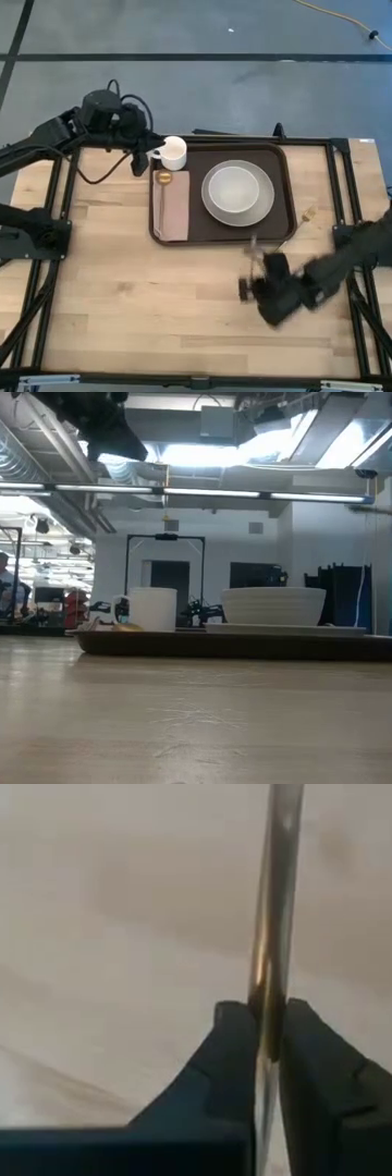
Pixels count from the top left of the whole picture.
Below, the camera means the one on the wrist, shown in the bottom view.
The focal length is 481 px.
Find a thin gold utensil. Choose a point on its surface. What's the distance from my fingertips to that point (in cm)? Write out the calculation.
Where the fingertips would meet: pixel (267, 1025), depth ≈ 10.9 cm
Thin gold utensil: pixel (282, 813), depth ≈ 20.0 cm
Forward = object depth - fingertip depth = 20.0 - 10.9 = 9.1 cm
Right of the fingertips ≈ 1.5 cm
Down from the fingertips ≈ -7.3 cm
Distance = sqrt(forward^2 + right^2 + down^2) = sqrt(9.1^2 + 1.5^2 + (-7.3)^2) = 11.8 cm
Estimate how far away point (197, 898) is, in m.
0.23
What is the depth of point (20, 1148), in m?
0.03
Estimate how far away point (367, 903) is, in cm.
18.7
